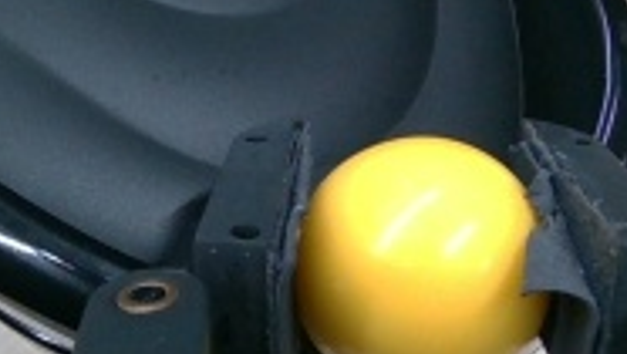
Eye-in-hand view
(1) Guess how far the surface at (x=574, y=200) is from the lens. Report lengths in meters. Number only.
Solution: 0.086
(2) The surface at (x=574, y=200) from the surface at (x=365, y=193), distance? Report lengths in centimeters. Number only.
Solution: 2.5
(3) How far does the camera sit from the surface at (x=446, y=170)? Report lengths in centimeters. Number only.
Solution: 8.9
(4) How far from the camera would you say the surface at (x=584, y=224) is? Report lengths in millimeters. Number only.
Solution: 82
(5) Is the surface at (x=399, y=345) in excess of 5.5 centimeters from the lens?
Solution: Yes.
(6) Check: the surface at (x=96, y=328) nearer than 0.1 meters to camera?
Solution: Yes.
